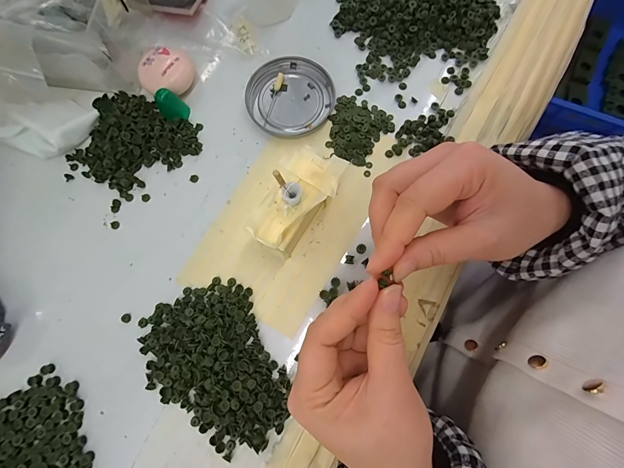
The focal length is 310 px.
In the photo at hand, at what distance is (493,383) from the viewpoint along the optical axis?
23.5cm

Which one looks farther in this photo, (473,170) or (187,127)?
(187,127)

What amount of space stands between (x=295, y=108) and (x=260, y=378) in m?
0.23

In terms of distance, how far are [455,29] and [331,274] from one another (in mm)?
256

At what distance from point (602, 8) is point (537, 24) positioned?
31.95 inches

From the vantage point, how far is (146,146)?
0.911ft

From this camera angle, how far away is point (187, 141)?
28.0 centimetres

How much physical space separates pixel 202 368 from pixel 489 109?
322mm

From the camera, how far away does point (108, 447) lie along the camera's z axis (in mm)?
232

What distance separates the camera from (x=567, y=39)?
0.30 metres

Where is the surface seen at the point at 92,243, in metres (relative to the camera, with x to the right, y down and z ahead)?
(-0.188, 0.008, 0.268)

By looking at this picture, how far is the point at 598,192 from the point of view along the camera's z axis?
180mm

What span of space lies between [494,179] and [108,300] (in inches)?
11.47

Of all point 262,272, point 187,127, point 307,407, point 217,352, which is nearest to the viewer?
point 307,407

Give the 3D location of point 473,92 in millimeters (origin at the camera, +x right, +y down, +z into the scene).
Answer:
(146, -128, 287)

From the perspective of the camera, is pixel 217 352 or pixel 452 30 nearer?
pixel 217 352

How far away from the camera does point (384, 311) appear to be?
0.17 meters

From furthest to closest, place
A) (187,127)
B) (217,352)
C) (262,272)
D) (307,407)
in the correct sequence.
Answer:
(187,127) → (262,272) → (217,352) → (307,407)

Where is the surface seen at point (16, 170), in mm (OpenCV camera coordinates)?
(-266, -57, 281)

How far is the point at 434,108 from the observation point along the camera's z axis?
28.7 centimetres

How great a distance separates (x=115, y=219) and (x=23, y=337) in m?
0.12

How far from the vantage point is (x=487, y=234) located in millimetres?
175
